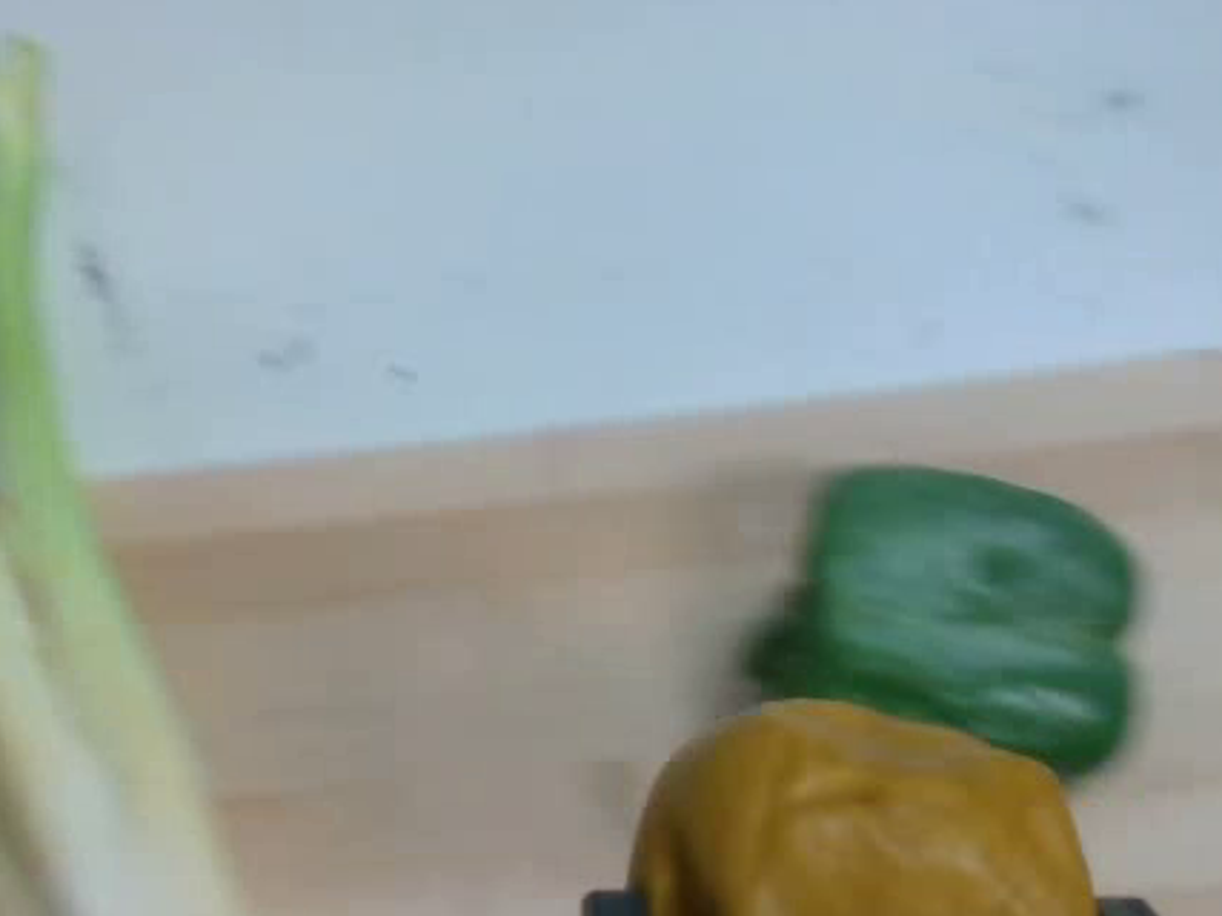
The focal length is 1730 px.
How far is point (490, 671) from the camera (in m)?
0.445
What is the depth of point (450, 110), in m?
0.504
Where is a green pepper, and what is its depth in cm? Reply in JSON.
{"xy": [965, 616], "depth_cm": 38.7}
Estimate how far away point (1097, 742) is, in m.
0.387
